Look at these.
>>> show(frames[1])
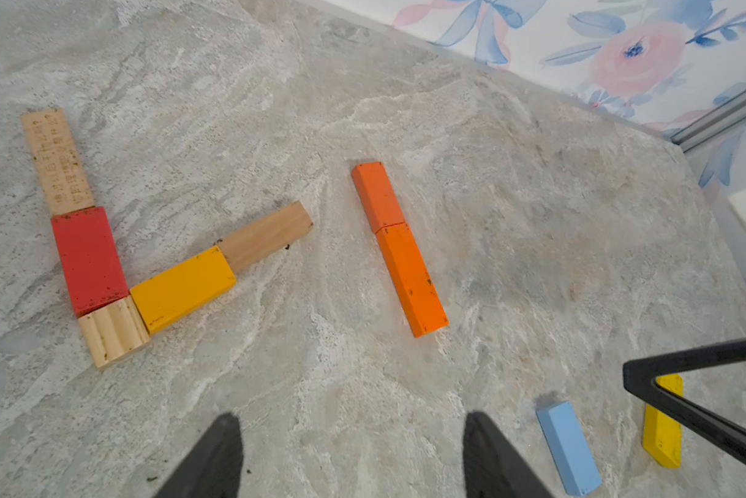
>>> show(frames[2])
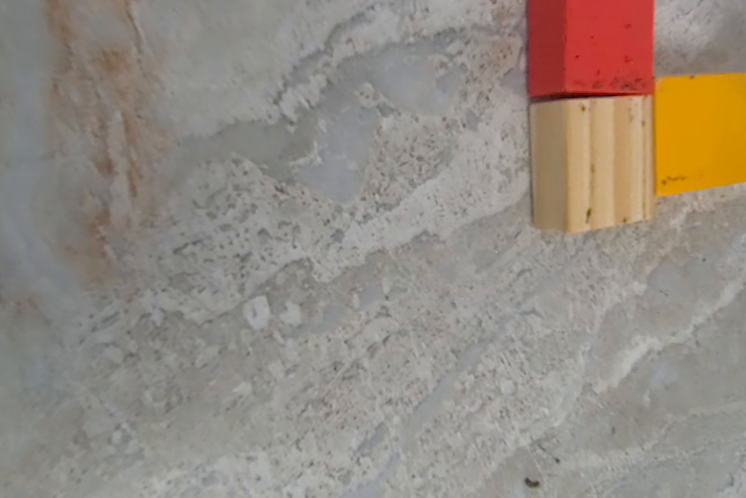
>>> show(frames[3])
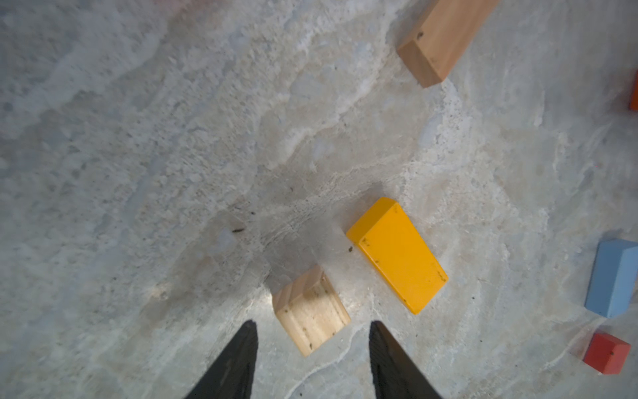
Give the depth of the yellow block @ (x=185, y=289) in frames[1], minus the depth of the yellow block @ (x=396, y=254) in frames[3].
0.153 meters
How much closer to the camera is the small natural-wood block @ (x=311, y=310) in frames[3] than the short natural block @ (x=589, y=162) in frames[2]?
0.053 meters
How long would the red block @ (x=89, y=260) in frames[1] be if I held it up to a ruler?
0.061 meters
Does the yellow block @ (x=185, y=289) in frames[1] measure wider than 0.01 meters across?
yep
